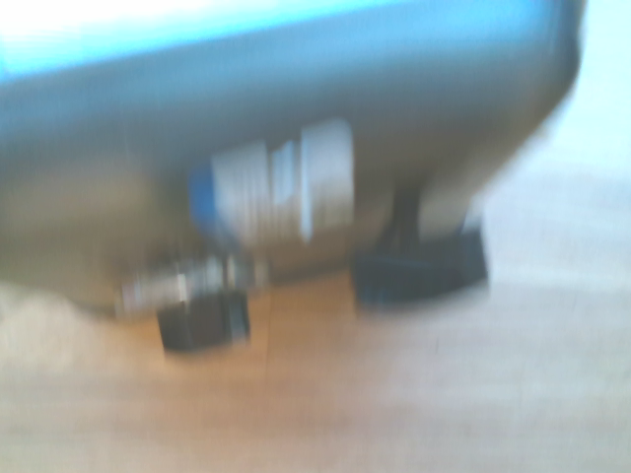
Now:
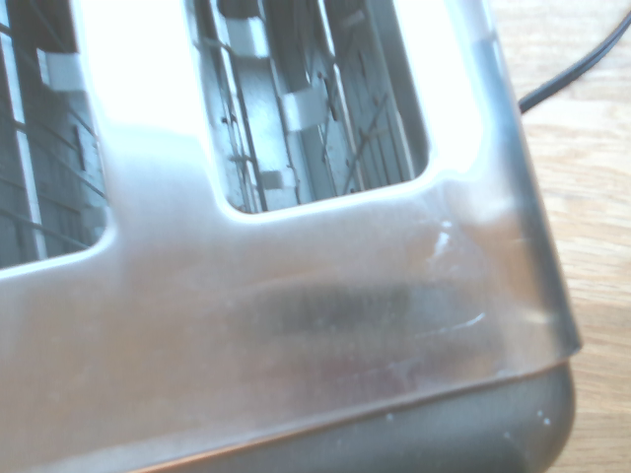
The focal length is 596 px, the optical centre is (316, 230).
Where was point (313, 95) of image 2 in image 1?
out of view
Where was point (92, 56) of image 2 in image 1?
out of view
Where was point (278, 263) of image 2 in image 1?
out of view
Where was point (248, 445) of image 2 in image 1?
out of view
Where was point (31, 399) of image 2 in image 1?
out of view
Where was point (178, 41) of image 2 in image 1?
out of view
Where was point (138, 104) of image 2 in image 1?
out of view
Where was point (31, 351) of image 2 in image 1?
out of view
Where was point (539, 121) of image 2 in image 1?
out of view
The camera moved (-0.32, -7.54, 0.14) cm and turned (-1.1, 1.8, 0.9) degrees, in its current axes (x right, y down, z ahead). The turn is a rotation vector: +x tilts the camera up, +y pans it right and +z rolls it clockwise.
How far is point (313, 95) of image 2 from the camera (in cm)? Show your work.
Match in image 1: out of view, so can't triangulate
Depth ≈ 17.4 cm
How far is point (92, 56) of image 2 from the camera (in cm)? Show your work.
Match in image 1: out of view, so can't triangulate
Depth ≈ 9.9 cm
